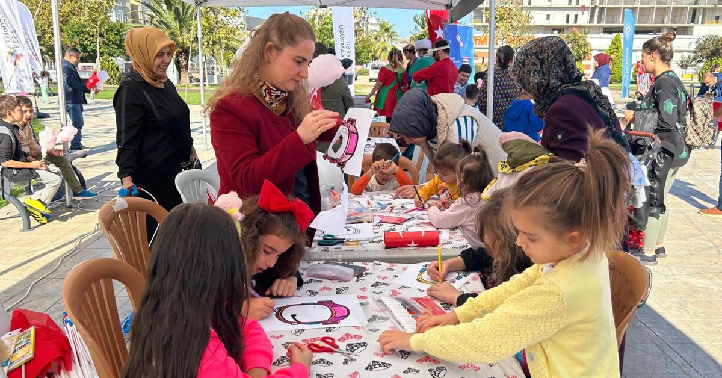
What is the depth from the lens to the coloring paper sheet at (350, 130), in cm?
182.6
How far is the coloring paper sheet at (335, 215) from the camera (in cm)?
202.0
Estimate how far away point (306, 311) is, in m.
1.555
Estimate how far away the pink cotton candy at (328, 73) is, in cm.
217.2
